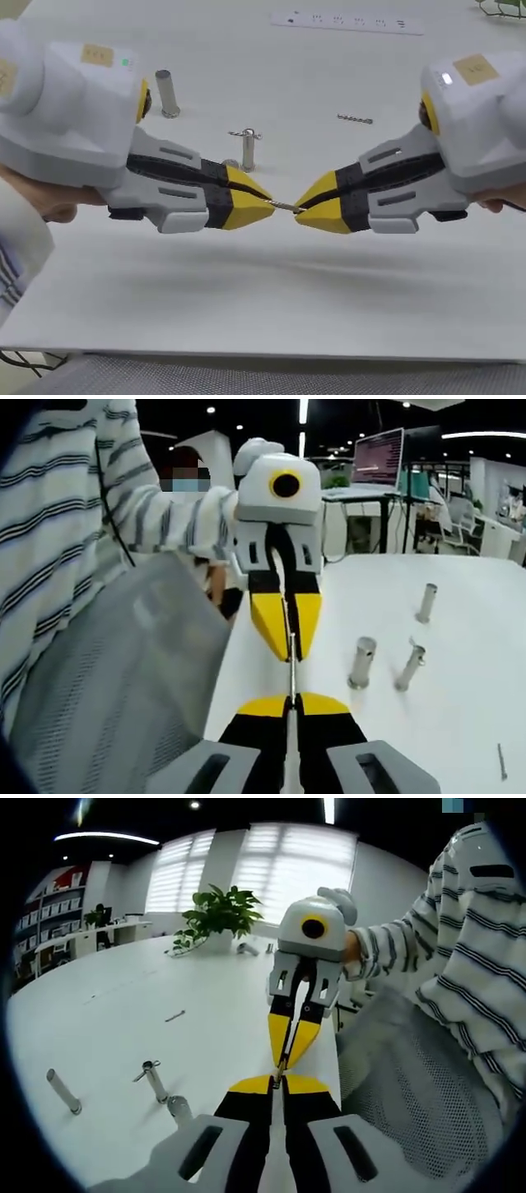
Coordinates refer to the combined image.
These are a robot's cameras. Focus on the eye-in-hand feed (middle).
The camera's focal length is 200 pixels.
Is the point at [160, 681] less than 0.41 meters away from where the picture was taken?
Yep.
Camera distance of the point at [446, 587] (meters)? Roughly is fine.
0.32
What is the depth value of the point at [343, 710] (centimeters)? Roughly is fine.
8
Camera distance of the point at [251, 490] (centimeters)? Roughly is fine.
16
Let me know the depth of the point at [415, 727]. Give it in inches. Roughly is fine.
5
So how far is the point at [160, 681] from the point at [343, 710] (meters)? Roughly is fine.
0.20
